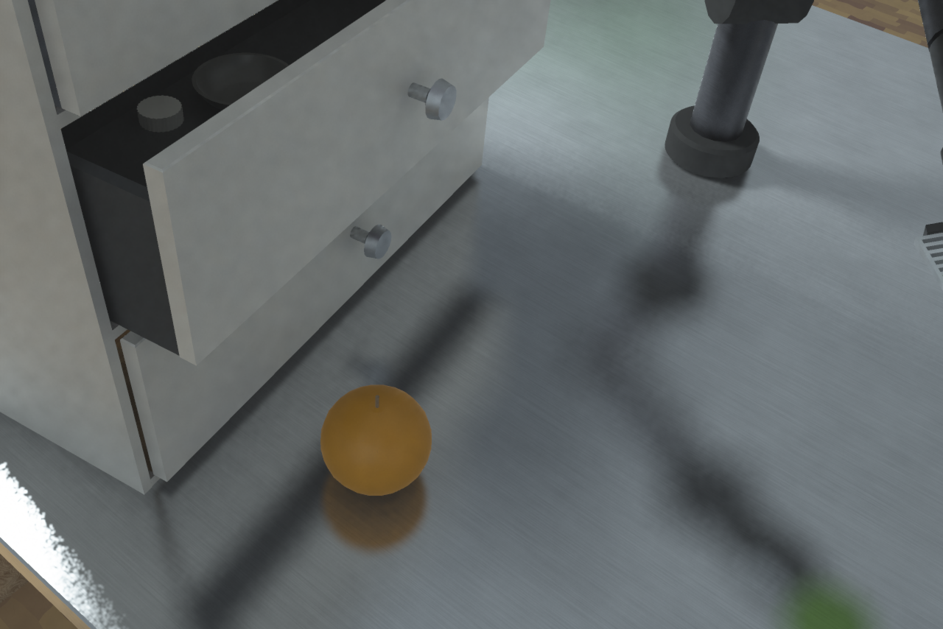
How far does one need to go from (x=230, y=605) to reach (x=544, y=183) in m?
0.525

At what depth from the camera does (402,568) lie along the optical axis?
24.70 inches

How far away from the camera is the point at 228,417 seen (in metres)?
0.691

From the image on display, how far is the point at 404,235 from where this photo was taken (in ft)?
2.780

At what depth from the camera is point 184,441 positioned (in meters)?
0.649

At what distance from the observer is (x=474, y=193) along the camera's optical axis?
931 millimetres

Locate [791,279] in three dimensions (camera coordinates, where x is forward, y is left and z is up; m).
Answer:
(0.876, -0.296, 0.032)

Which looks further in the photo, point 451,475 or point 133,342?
point 451,475

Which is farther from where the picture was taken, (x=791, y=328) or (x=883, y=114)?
(x=883, y=114)

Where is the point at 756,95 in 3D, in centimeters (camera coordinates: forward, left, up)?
(111.4, -33.5, 25.8)

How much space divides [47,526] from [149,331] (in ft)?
0.603

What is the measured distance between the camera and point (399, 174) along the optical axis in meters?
0.675

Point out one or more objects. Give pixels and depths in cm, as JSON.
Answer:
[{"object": "bowl", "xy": [233, 76], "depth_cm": 74.2}]

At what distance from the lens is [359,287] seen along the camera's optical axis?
80.6 cm

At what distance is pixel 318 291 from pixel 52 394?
0.206m

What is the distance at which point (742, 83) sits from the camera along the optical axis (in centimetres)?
92.4

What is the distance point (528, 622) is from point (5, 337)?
0.383 metres

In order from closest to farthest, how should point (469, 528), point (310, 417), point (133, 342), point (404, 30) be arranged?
point (133, 342) → point (404, 30) → point (469, 528) → point (310, 417)
